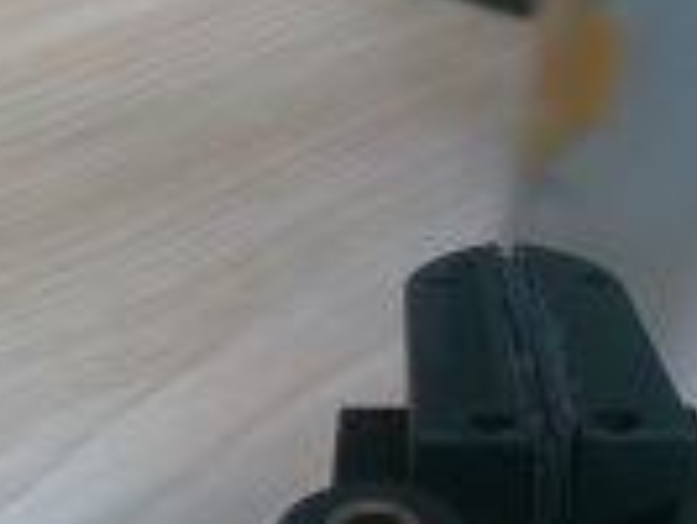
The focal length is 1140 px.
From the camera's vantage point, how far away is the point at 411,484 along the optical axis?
0.082 metres

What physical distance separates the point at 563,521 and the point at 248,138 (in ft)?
0.379

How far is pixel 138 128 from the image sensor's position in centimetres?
18.6

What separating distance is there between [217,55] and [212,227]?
0.037 meters

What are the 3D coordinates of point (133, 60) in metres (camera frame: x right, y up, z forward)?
(-0.036, 0.034, 0.195)

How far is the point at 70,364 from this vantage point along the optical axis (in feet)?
0.527

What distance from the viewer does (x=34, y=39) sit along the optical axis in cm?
19.8

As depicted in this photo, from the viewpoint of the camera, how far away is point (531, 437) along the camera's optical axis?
0.264ft

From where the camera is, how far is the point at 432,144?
0.605 ft

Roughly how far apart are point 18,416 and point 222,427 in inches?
1.10

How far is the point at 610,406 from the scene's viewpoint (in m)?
0.083

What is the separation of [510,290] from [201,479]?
0.199 feet

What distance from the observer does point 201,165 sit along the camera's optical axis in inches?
7.15

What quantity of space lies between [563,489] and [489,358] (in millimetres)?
14

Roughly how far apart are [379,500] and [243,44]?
5.25 inches

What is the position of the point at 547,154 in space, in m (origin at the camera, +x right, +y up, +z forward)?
(0.021, 0.011, 0.121)

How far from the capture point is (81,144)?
0.184 metres

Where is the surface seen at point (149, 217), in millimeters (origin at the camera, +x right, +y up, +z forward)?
(-30, 7, 176)
